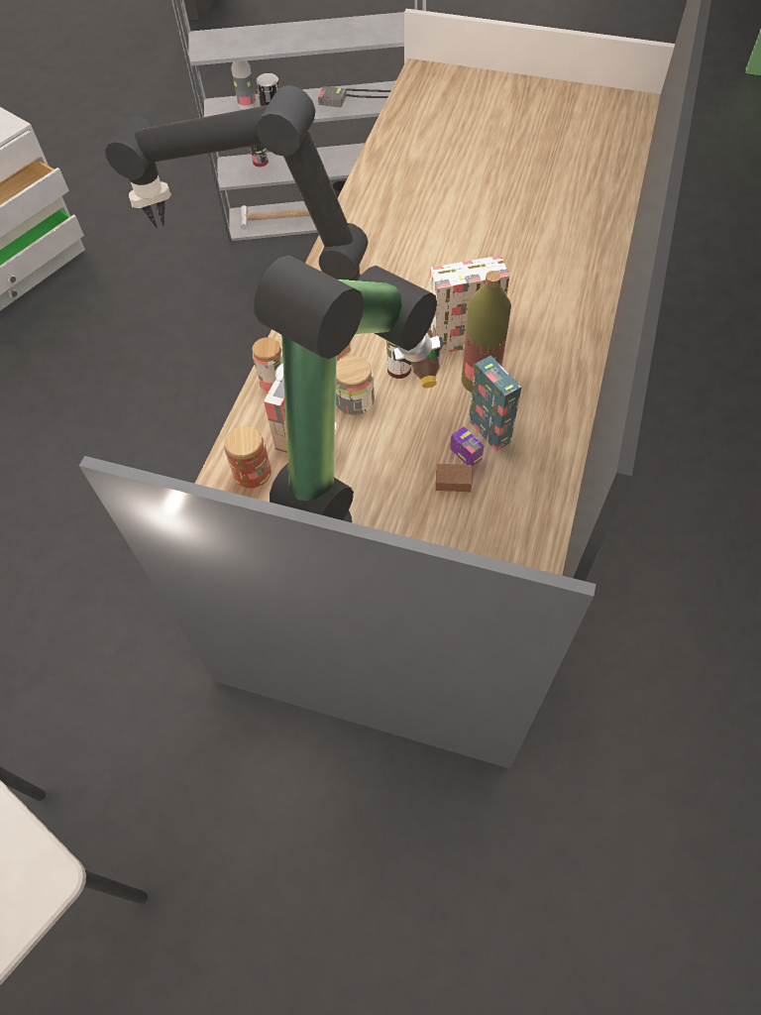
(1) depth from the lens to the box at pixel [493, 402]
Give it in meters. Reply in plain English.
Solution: 1.61 m.
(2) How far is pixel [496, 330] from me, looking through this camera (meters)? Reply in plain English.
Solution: It's roughly 1.62 m from the lens.
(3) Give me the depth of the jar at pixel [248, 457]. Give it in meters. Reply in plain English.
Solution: The camera is 1.59 m from the jar at pixel [248, 457].
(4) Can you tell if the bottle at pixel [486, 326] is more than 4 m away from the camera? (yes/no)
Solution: No.
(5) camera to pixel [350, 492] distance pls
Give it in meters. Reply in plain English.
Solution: Looks like 1.49 m.
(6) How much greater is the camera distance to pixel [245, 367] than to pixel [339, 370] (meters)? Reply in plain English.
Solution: It's 1.04 m farther away.
